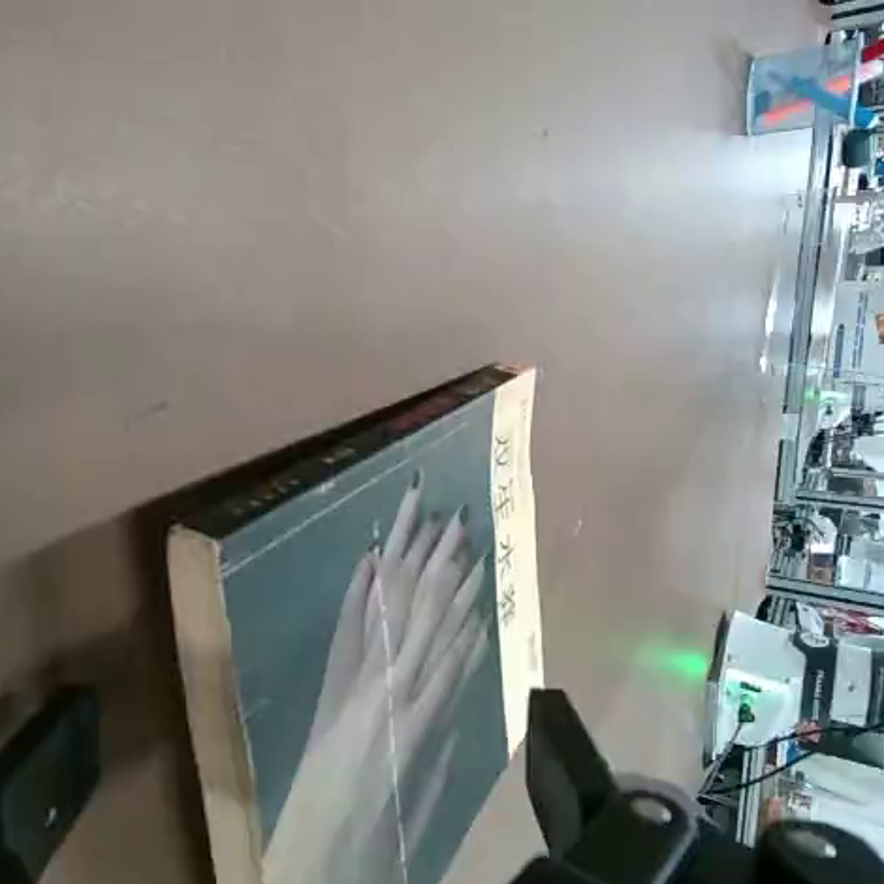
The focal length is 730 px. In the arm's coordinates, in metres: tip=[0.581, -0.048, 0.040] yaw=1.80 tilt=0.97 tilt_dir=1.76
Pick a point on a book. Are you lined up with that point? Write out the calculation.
Book: at (358, 593)
Going straight down, the gripper lands at: (278, 685)
Error right in the image ≈ 0.038 m
Error up in the image ≈ 0.010 m
Image right, in the arm's axes = (cos(yaw), sin(yaw)) = (cos(1.80), sin(1.80)) = (-0.227, 0.974)
Image up, in the arm's axes = (-sin(yaw), cos(yaw)) = (-0.974, -0.227)
Move = error right × image right + error up × image up = 0.038 × (-0.227, 0.974) + 0.010 × (-0.974, -0.227) = (-0.018, 0.035) m
Goal = tip + move = (0.581, -0.048) + (-0.018, 0.035) = (0.563, -0.013) m
Length of the move = √((-0.018)² + 0.035²) = 0.039 m
Lined up (within 0.02 m)? 0.039 ≥ 0.02, so no
